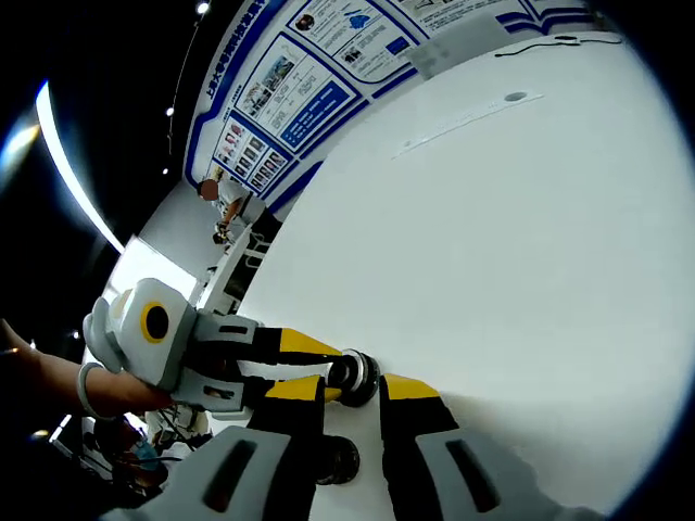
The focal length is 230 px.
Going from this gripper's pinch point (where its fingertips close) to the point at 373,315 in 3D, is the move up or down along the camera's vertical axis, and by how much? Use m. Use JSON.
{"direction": "up", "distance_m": 0.020}

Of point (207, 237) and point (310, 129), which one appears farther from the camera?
point (207, 237)

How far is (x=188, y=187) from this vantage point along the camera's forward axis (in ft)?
11.241

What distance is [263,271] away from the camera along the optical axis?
0.573 meters

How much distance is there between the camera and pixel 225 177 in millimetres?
3104

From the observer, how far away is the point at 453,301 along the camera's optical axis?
14.8 centimetres

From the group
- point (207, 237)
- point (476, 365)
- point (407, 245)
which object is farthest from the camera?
point (207, 237)

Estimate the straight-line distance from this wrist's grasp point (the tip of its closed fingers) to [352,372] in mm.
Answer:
27

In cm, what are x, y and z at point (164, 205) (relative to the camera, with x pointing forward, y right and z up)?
(315.4, -353.8, 118.6)

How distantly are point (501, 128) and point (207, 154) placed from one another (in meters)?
3.812

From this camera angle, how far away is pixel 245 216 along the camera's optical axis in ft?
6.960

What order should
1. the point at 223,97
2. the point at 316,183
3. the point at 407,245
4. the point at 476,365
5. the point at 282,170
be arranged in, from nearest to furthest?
the point at 476,365
the point at 407,245
the point at 316,183
the point at 223,97
the point at 282,170

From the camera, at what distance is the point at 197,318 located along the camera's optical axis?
159 millimetres

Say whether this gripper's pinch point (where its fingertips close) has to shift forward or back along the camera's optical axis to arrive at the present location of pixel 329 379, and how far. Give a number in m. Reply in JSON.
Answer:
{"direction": "forward", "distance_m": 0.033}

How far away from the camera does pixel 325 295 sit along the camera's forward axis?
277mm

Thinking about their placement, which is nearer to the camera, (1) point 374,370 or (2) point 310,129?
(1) point 374,370

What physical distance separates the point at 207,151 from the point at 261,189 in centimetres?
110.7

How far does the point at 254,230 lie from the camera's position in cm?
216.2

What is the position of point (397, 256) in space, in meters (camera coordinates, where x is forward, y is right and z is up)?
(0.220, 0.045, 0.011)

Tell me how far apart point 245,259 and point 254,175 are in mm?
1672

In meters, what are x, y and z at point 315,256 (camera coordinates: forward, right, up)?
(0.368, -0.058, 0.019)

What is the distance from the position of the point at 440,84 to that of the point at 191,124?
344.2 centimetres

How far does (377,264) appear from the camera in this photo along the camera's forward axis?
236mm

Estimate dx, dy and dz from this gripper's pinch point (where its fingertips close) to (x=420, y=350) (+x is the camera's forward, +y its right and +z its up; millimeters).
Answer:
(20, 43, 6)

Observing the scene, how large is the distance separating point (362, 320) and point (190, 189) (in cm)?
477.2

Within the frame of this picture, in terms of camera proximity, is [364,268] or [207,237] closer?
[364,268]

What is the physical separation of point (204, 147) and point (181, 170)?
43.48 inches
